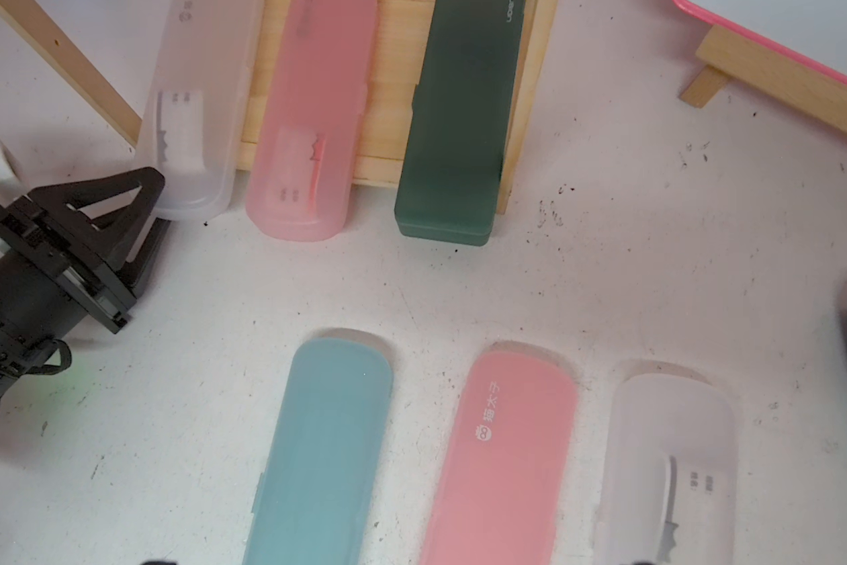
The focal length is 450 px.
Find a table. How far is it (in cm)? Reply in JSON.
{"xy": [655, 246], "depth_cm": 34.2}
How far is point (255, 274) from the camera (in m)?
0.36
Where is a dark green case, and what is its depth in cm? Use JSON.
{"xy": [456, 113], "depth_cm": 32.7}
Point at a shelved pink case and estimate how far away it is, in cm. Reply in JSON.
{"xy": [312, 113], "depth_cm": 34.9}
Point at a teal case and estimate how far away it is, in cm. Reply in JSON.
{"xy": [312, 517], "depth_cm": 29.7}
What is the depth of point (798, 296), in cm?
32.3
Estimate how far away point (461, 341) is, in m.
0.34
